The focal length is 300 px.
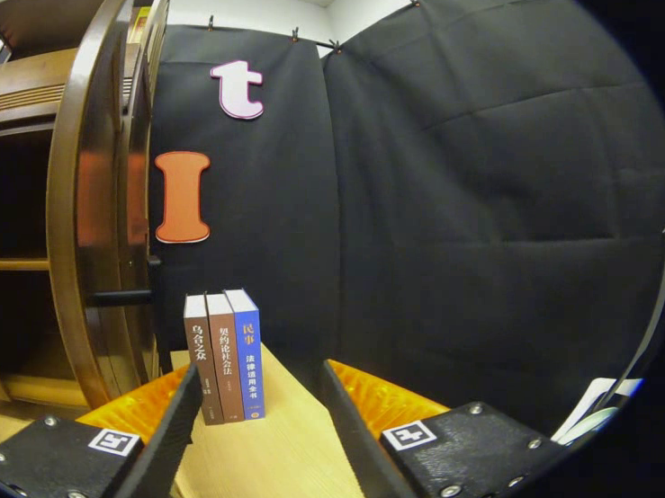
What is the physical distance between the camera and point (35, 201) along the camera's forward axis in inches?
17.86

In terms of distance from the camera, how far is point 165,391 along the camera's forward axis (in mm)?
99

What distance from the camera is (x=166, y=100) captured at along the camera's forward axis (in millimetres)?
765

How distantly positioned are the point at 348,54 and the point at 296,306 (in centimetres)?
122.4

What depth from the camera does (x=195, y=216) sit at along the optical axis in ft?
2.83

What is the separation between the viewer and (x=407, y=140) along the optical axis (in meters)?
0.85

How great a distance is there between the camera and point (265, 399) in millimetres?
581

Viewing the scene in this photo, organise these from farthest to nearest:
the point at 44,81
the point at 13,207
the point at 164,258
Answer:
1. the point at 164,258
2. the point at 13,207
3. the point at 44,81

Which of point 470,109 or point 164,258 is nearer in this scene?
point 470,109

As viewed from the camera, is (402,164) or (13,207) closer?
(13,207)

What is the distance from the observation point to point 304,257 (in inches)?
40.99

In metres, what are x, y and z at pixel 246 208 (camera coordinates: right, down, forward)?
(-0.291, -0.159, 0.941)

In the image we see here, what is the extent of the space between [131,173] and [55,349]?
1.987 feet

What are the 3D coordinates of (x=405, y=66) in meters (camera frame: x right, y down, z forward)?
(0.308, -0.686, 0.797)

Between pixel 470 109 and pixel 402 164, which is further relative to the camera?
pixel 402 164

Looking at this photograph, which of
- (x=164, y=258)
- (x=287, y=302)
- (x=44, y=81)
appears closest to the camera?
(x=44, y=81)

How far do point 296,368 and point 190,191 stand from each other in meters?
0.85

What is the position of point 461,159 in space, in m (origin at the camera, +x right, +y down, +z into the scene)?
(0.373, -0.263, 0.714)

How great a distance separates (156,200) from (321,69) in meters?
0.97

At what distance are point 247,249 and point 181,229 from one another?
24.0cm

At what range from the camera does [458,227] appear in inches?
29.18

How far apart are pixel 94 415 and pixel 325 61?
1517 mm

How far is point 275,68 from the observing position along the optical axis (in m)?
0.97
